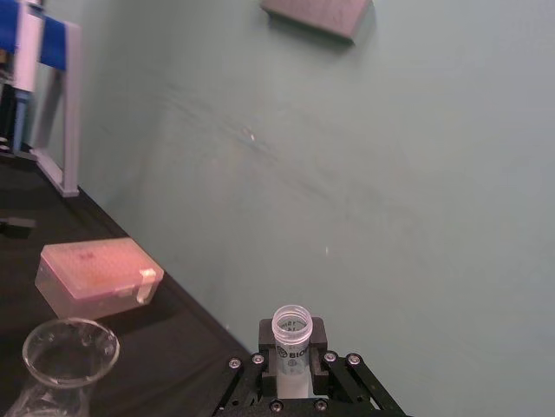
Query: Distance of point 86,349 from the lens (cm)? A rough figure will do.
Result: Maybe 20 cm.
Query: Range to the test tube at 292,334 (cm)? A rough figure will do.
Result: It's 14 cm away.
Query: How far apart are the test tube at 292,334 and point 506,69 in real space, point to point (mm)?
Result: Around 669 mm, point to point.
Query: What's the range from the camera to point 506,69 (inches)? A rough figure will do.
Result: It's 23 in away.
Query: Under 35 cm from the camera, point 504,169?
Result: No
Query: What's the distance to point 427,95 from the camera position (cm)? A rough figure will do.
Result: Around 65 cm.
